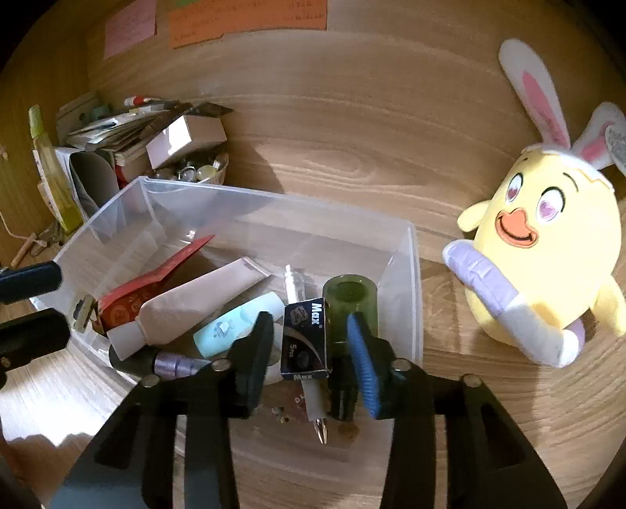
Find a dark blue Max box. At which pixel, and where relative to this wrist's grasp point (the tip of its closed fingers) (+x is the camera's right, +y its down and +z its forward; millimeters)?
(305, 336), offset (-3, 7, 5)

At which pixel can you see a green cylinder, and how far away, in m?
[350, 301], 0.154 m

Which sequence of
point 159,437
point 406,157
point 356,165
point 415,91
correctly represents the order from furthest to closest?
point 356,165 → point 406,157 → point 415,91 → point 159,437

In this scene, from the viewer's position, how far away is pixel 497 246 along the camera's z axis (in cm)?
14.4

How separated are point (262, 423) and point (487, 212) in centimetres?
25.3

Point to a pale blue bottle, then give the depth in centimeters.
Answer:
[231, 329], 16.0 centimeters

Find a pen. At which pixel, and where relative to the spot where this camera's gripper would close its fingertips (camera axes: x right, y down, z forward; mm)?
[313,399], offset (2, 47, -2)

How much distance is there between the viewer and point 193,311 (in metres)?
0.16

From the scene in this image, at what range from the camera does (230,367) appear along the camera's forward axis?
7.7 cm

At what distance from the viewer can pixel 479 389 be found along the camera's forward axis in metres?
0.06

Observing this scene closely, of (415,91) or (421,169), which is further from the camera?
(421,169)

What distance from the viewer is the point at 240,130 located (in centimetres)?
25.9

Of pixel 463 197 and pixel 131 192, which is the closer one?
pixel 131 192

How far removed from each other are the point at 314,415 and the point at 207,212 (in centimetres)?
18.2

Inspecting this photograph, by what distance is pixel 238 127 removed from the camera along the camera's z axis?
0.843 ft

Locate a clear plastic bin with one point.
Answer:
[274,196]

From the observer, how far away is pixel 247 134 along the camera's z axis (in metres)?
0.26

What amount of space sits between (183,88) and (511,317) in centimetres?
41.1

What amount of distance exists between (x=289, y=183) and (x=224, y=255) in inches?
4.93

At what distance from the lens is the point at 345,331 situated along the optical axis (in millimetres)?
140

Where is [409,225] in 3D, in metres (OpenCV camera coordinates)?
(0.072, -0.025, 0.160)

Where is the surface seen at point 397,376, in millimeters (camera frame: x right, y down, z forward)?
(30, 40, 71)
